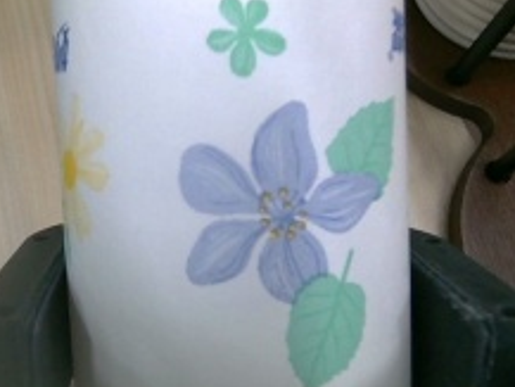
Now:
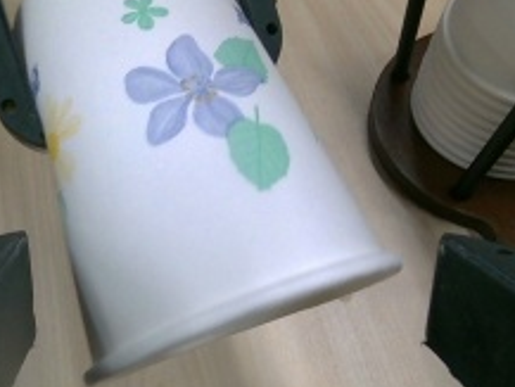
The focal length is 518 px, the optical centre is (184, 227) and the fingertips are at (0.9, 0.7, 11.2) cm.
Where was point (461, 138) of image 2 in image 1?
[464, 10]
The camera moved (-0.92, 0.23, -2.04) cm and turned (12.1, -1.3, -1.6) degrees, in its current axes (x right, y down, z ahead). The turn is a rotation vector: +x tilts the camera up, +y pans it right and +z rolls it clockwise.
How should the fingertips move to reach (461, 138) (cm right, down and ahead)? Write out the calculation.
Match in image 1: (464, 10)
Lens distortion: small
With the camera's turn undone = (464, 10) rotated by (-12.1, 1.3, 1.6) degrees = (466, 135)
Parallax in x = 466 − 461 = 5 px, too small to triangulate
Estimated depth ≈ 20.2 cm
Right of the camera = (x − centre x) × depth / focal length = (461 − 184) × 20.2 / 518 = 10.8 cm
Down from the camera = (y − centre y) × depth / focal length = (138 − 227) × 20.2 / 518 = -3.5 cm
Offset = (right, down, depth) − fingertips = (10.8, -3.5, 20.2) − (0.9, 0.7, 11.2) = (9.9, -4.2, 9.0) cm
Between the fingers? no
